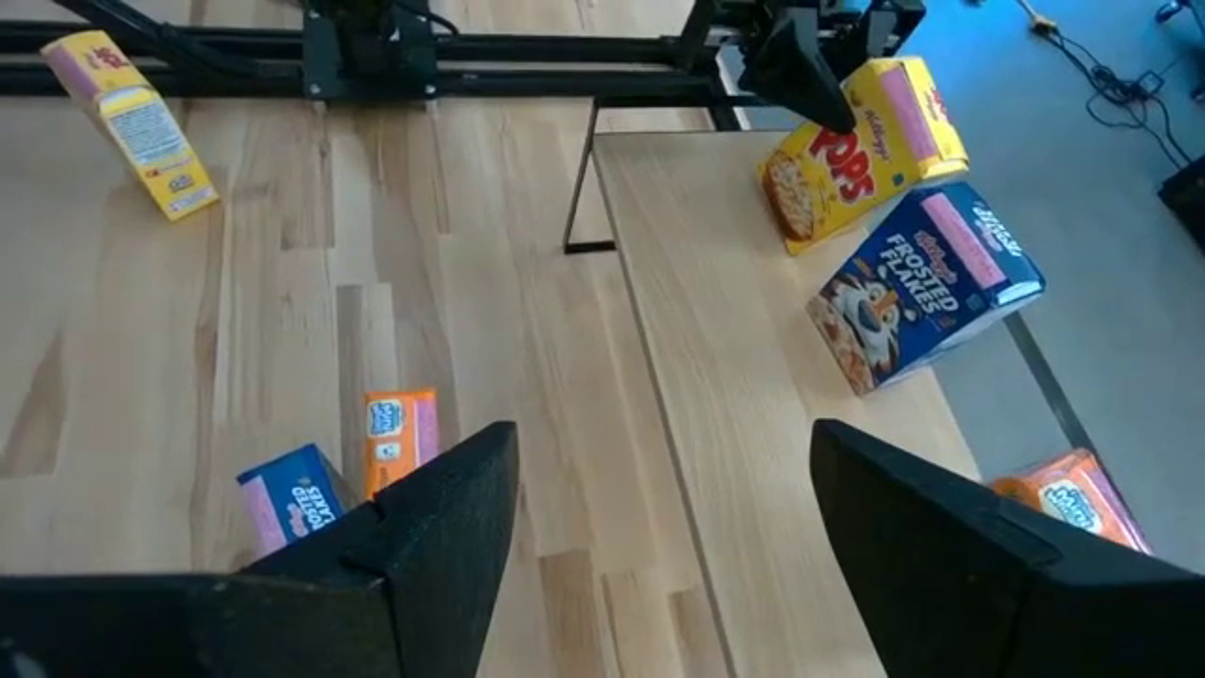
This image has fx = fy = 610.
length estimate for the blue box at x=938, y=274: 12.5cm
the blue box at x=938, y=274 aperture needed: 7.7cm
the yellow box at x=102, y=81 depth (from camera): 41.3cm
